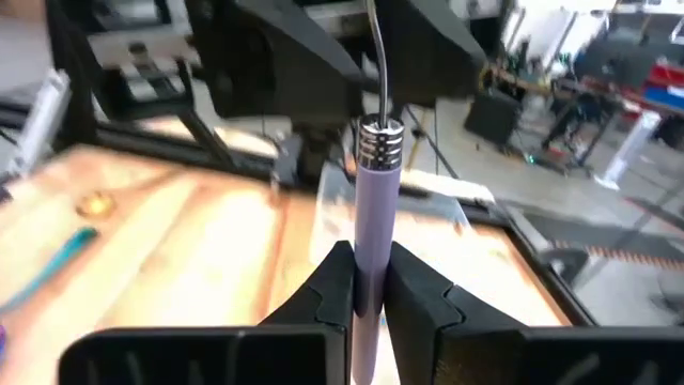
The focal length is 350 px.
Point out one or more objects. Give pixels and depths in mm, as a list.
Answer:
- lilac-handled spoon [373,183]: 81 mm

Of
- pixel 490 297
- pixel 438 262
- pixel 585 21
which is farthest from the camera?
pixel 585 21

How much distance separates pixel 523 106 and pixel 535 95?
36.6cm

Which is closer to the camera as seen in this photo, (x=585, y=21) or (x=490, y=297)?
(x=490, y=297)

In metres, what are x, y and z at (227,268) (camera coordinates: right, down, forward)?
(-0.126, 0.083, 0.384)

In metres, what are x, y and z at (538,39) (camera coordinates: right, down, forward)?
(2.556, -2.000, 4.428)

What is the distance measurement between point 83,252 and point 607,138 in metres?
5.612

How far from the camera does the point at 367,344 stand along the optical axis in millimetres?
102

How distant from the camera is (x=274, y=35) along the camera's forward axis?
0.330ft

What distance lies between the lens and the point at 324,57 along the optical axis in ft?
0.282

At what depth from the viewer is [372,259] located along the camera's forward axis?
0.294 ft

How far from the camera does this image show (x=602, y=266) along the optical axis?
2.317m

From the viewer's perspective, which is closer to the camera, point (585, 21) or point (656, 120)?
point (656, 120)

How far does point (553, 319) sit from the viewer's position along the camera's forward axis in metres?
0.443

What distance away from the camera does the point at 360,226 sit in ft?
0.289

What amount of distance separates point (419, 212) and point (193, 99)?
0.497 metres

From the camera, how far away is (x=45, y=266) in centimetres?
32.7

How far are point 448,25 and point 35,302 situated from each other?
381 millimetres
